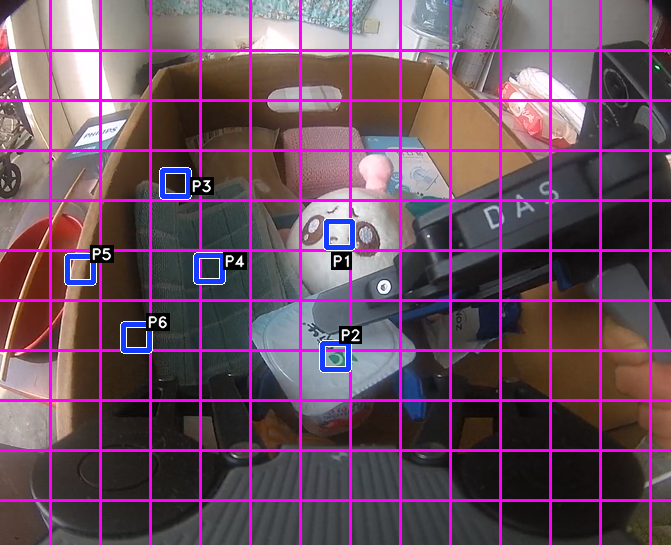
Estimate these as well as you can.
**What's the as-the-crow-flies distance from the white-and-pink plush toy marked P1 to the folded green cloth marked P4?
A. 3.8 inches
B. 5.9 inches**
A

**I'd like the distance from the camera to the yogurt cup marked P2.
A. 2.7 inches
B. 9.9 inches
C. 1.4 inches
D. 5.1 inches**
D

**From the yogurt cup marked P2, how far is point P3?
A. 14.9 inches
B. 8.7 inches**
B

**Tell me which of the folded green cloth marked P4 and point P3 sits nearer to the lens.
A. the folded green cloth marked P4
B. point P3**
A

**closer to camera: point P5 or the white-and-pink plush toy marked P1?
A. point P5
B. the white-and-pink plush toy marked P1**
A

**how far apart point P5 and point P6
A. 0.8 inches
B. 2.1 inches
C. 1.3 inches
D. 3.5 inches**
B

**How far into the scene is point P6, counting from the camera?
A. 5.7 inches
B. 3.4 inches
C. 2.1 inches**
A

